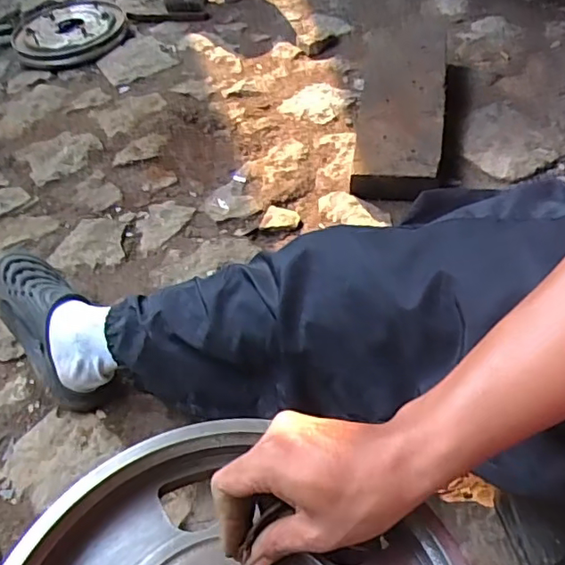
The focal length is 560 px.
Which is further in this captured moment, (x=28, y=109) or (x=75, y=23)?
(x=75, y=23)

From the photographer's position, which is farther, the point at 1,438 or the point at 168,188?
the point at 168,188

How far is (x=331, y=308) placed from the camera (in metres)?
0.506

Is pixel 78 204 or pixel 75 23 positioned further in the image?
pixel 75 23

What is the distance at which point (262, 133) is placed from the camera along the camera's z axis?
3.870ft

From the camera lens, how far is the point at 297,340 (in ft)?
1.789

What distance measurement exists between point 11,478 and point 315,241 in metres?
0.520

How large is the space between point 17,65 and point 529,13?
49.41 inches

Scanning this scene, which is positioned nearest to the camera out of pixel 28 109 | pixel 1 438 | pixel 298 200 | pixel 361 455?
pixel 361 455

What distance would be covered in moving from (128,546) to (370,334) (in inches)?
9.93

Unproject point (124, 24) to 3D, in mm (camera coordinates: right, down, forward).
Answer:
(-413, -675, 1499)

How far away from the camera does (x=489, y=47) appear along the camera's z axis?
4.257 ft

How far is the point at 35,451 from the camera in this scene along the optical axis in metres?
0.755

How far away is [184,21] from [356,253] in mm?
1246

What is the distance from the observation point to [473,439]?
0.324 meters

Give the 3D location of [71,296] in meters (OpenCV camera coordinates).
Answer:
(-0.291, 0.019, 0.789)

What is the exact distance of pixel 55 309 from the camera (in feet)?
2.510

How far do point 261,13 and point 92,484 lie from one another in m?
1.401

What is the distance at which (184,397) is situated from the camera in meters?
0.696

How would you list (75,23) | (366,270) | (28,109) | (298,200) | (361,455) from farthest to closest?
(75,23) > (28,109) > (298,200) > (366,270) > (361,455)

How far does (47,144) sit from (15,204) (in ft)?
0.537

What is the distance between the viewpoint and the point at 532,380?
1.045ft

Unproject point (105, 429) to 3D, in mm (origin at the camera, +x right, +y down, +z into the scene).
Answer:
(-240, 199, 771)
